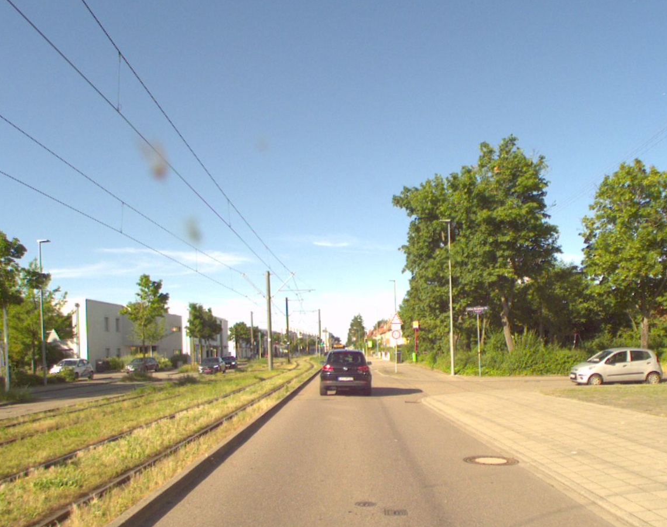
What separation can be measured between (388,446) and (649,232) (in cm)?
2690

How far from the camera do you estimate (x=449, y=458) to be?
787 centimetres

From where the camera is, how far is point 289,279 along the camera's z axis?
41207 millimetres

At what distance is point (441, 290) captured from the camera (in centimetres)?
3328

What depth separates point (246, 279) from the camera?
1617 inches

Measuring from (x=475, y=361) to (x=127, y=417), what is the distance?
2284cm

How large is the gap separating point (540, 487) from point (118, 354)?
6515 cm

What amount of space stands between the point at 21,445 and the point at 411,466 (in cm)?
676

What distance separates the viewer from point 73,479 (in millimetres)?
6522

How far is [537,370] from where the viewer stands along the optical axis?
29.9m

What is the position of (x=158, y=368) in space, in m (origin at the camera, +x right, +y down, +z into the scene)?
(-16.53, 9.97, 53.56)

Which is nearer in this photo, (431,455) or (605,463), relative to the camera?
(605,463)

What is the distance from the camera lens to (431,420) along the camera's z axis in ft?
41.0

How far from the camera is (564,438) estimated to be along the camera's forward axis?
8.90m

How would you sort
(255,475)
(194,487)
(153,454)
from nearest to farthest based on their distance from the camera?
(194,487)
(255,475)
(153,454)

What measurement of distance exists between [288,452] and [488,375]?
2368 centimetres

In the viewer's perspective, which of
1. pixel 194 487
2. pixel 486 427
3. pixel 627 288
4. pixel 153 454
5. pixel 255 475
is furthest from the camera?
pixel 627 288

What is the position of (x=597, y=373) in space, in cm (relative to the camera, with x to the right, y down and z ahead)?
(1080, 444, 2254)

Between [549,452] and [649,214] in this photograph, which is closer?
[549,452]

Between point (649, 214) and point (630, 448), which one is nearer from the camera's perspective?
point (630, 448)

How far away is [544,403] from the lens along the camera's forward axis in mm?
13440

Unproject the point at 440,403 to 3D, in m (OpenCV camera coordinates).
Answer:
(3.14, 4.06, 16.11)

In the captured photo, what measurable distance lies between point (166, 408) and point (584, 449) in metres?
11.3
